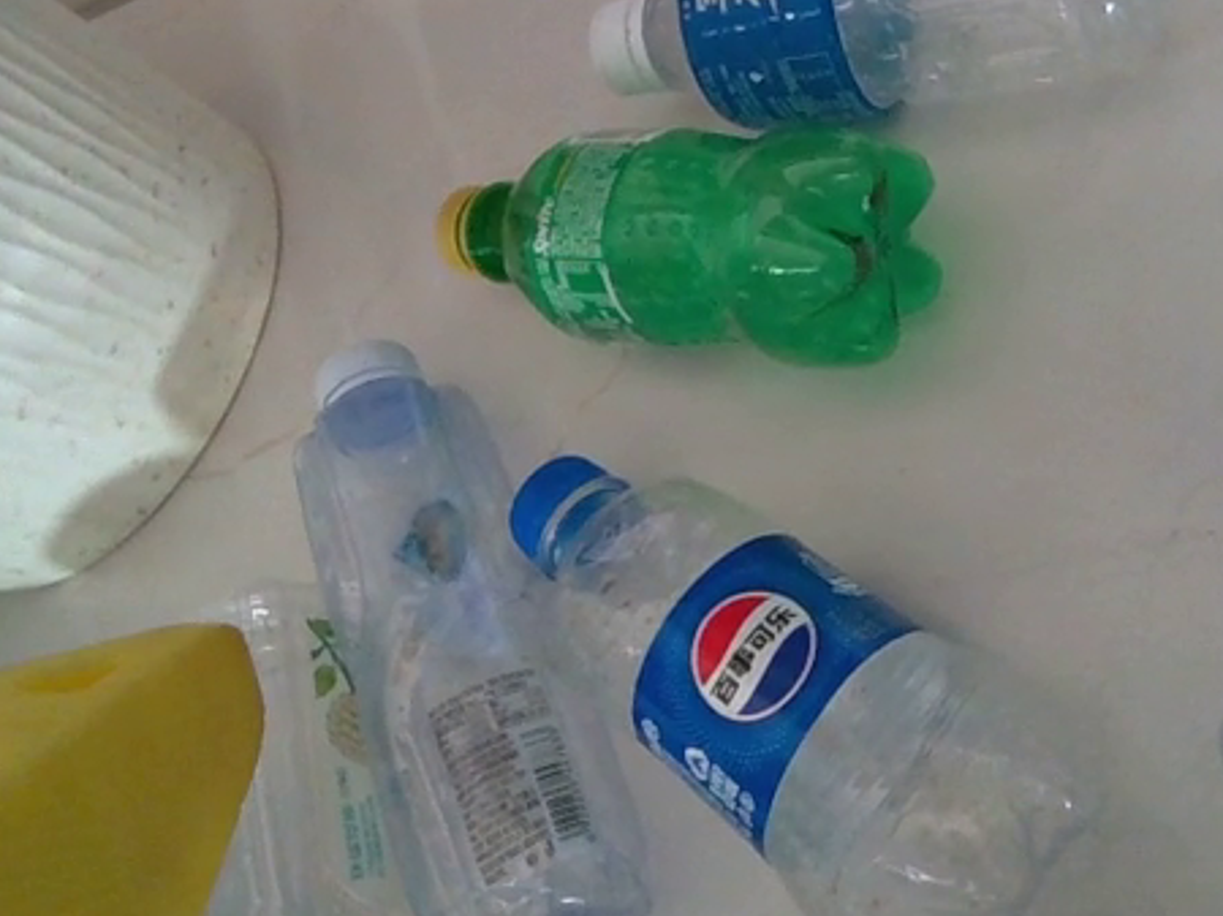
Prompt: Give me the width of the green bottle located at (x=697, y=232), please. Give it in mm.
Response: 55 millimetres

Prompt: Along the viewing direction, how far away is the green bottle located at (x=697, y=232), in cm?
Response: 25.9 centimetres

